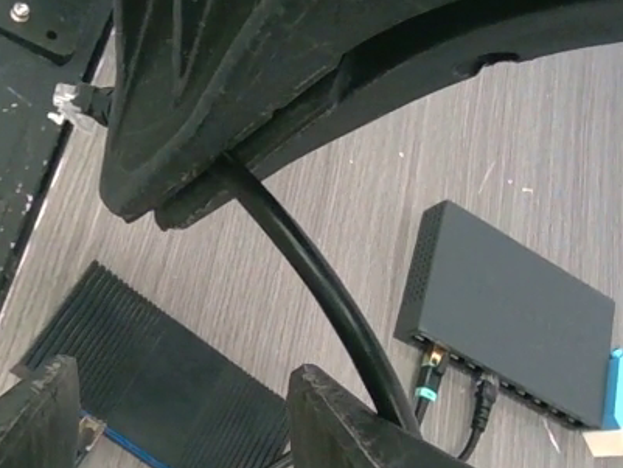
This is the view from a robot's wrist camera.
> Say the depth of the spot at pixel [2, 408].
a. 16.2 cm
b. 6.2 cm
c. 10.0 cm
c. 10.0 cm
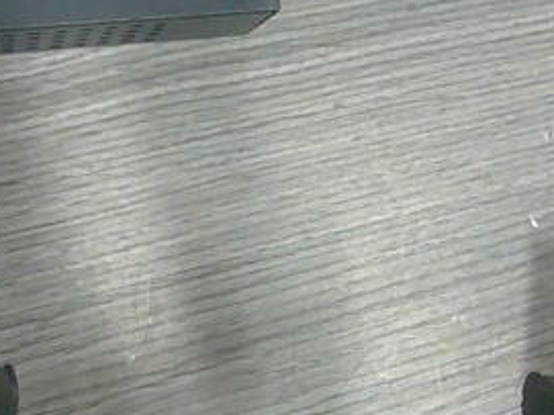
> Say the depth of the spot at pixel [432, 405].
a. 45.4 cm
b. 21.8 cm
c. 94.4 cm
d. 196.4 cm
b. 21.8 cm
